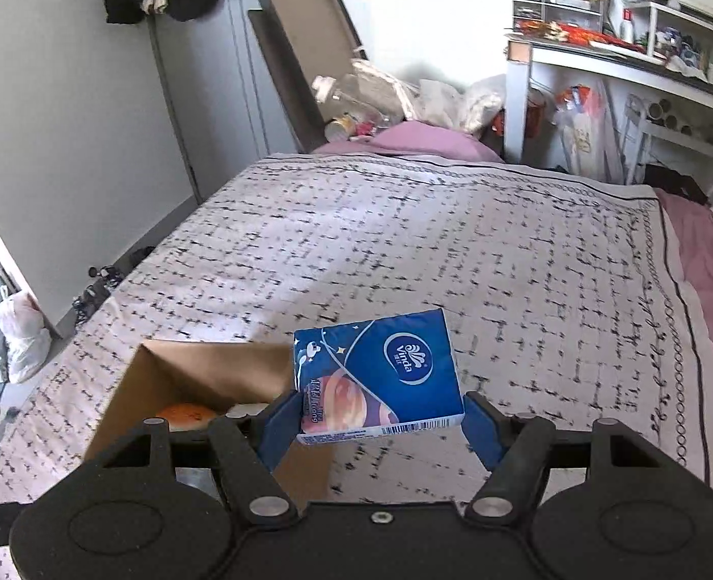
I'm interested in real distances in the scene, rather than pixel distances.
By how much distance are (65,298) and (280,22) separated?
47.37 inches

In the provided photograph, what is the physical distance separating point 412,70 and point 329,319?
932mm

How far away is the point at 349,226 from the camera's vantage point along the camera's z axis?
1.698 ft

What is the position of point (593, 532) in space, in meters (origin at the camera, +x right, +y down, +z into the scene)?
(0.036, 0.037, 0.041)

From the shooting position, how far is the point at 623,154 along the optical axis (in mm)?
847

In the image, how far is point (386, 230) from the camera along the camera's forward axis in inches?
19.64

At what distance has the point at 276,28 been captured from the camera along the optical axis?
707mm

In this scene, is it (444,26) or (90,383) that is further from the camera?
(444,26)

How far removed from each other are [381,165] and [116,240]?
125.1 cm

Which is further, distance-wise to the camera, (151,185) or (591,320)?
(151,185)

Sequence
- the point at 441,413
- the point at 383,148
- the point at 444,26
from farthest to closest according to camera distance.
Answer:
the point at 444,26 > the point at 383,148 > the point at 441,413

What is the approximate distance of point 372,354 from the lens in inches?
5.37

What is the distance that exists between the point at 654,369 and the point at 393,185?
0.447 metres

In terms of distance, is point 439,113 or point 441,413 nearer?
point 441,413

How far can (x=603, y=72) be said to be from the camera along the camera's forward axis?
0.446 metres

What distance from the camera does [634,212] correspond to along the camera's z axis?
1.496 ft

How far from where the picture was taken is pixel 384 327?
14.1 cm

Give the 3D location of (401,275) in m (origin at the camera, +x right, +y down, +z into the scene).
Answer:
(0.049, -0.016, 0.419)

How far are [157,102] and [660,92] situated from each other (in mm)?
1792

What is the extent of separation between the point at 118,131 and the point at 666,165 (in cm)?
193.4

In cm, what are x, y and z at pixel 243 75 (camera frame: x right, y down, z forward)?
(-42.4, -78.6, 119.8)

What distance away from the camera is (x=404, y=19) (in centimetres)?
88.4

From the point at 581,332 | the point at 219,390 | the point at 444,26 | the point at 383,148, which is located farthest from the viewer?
the point at 444,26
